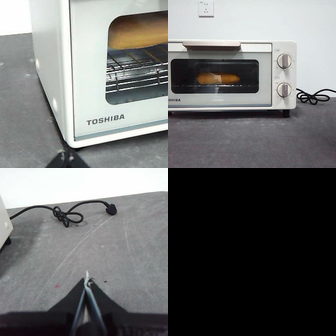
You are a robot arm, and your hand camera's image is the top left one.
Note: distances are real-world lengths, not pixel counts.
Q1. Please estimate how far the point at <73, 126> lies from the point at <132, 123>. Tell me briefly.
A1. About 6.8 centimeters.

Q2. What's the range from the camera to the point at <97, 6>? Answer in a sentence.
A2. It's 22.3 centimeters away.

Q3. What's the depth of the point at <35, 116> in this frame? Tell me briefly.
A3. Roughly 37.9 centimeters.

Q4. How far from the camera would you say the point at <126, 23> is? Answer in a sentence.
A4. It's roughly 33.7 centimeters from the lens.

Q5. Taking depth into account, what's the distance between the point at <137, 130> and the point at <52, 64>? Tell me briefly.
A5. Looks like 11.5 centimeters.

